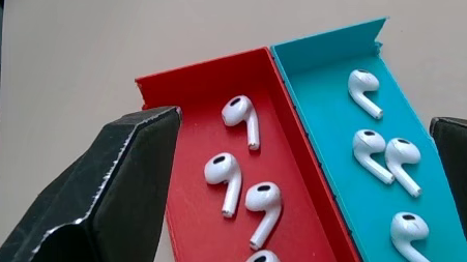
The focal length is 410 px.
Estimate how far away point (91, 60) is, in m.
0.252
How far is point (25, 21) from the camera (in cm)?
27.0
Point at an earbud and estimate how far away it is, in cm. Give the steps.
Position in the image: (264, 196)
Edge pixels: (263, 182), (263, 243)
Size in pixels = 243 - 182 = 61 px
Actual size ~ 2.8 cm
Distance from the camera = focal length * actual size / size in pixels = 410 * 2.8 / 61 = 18.8 cm
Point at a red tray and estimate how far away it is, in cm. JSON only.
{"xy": [312, 243], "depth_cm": 19.0}
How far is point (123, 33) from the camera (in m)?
0.264
